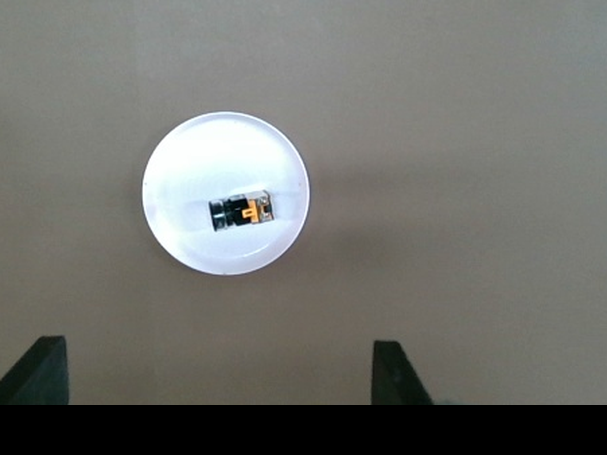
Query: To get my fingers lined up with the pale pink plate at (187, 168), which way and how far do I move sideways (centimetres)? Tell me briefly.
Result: From here, 6.6 cm left.
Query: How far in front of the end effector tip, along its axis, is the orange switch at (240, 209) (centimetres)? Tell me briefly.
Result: Estimated 40.0 cm.
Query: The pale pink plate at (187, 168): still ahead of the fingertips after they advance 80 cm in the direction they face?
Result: no
